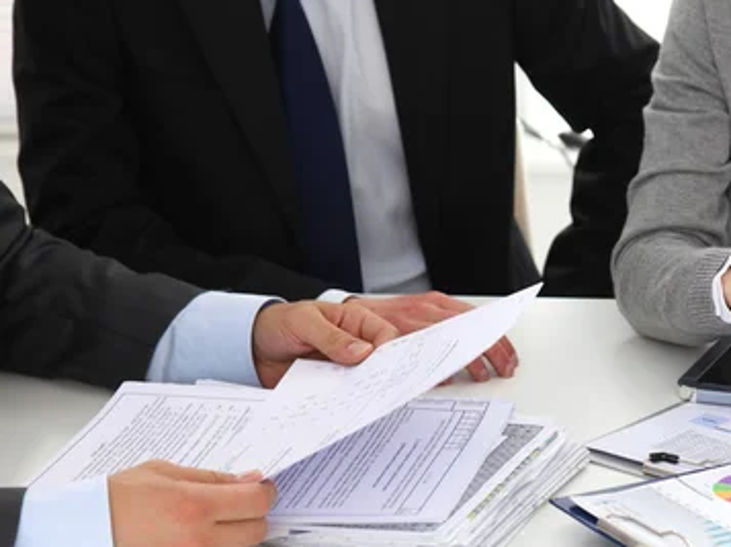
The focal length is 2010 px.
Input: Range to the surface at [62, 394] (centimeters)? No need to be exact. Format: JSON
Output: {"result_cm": 150}
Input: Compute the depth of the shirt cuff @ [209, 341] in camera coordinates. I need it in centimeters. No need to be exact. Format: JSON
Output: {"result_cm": 148}
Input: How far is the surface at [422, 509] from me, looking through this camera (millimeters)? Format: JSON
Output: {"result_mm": 1244}
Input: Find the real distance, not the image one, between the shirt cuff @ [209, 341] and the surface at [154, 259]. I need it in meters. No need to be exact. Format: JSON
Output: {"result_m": 0.36}
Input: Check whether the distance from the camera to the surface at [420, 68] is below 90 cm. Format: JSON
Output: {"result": false}
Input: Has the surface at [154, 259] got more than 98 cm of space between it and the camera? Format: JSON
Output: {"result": true}
